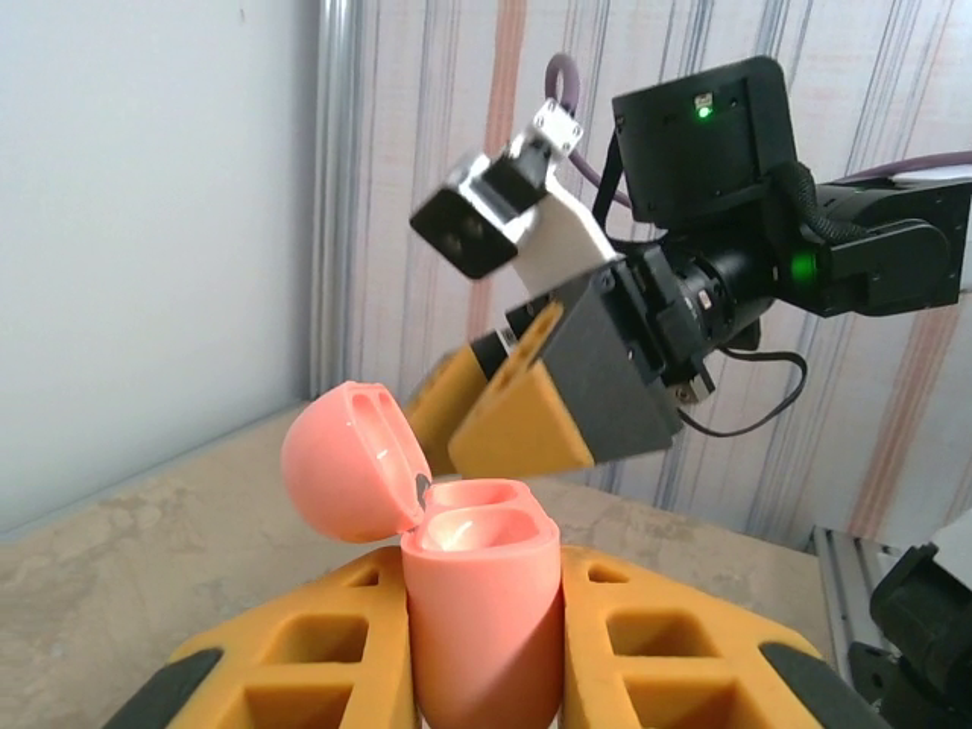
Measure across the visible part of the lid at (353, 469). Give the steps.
Real span: about 2.1 cm
Opposite edges: (319, 398), (386, 536)
Span in the image = sqrt((386 - 319)^2 + (536 - 398)^2) = 153 px
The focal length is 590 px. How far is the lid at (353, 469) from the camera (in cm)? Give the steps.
Distance = focal length * real span / span in the image = 590 * 2.1 / 153 = 8.1 cm
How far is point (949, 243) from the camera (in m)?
0.260
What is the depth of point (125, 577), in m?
0.513
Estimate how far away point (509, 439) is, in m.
0.176
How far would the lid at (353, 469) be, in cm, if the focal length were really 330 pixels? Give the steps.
Distance = focal length * real span / span in the image = 330 * 2.1 / 153 = 4.5 cm
